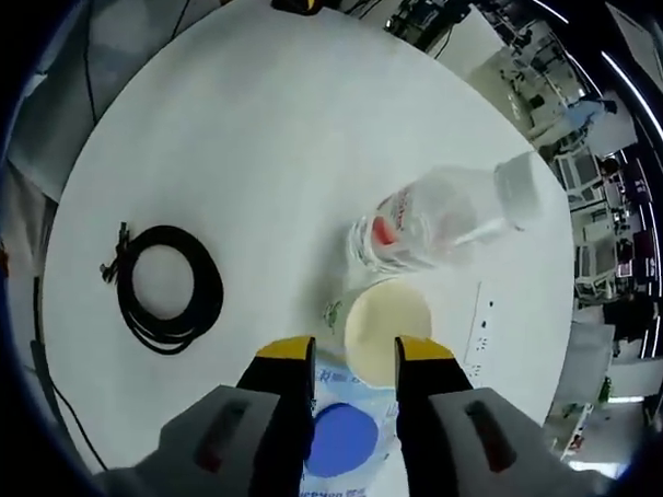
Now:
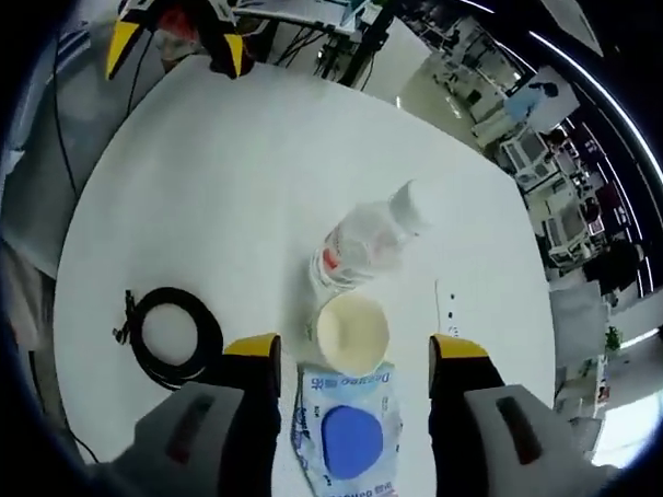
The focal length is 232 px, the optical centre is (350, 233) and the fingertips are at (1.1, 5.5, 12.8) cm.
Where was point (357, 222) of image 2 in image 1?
[427, 192]
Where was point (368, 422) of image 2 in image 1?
[365, 424]
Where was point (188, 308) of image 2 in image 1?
[188, 254]
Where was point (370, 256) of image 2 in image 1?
[427, 240]
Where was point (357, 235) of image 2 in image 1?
[423, 209]
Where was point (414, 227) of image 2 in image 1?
[522, 216]
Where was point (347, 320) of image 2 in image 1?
[383, 310]
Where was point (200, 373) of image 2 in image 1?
[188, 334]
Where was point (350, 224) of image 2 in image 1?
[420, 193]
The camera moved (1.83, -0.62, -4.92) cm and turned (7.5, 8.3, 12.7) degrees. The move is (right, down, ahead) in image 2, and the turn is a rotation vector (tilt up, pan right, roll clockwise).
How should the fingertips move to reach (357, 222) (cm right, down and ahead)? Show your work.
Same point in image 1: (427, 192)
Lens distortion: too large to triangulate
Depth by eye ≈ 16.8 cm
Right of the camera = (x - centre x) * depth / focal length = (357 - 350) * 16.8 / 232 = 0.5 cm
Down from the camera = (y - centre y) * depth / focal length = (222 - 233) * 16.8 / 232 = -0.8 cm
Offset = (right, down, depth) - fingertips = (0.5, -0.8, 16.8) - (1.1, 5.5, 12.8) = (-0.6, -6.3, 4.0) cm
If I closed now, would that point be between the fingertips? no
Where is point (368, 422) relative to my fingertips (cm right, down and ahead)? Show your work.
Same point in image 1: (365, 424)
Lens distortion: noticeable, but triangulation still works here
With the camera's turn undone = (365, 424) rotated by (-7.5, -8.3, -12.7) degrees = (381, 473)
Parallax in y = 473 - 422 = 51 px
Pixels from centre = 473 - 233 = 240 px
Depth = (focal length * move down - pixels from centre * move ahead) / parallax = (232 * (-0.62) - 240 * (-4.92)) / 51 = (-143.84 - (-1180.8)) / 51 = 1036.96 / 51 = 20.3 cm
Right of the camera ≈ 2.1 cm
Down from the camera ≈ 22.0 cm
Offset = (right, down, depth) - fingertips = (2.1, 22.0, 20.3) - (1.1, 5.5, 12.8) = (1.0, 16.5, 7.5) cm
If I closed now, would that point be between the fingertips? no
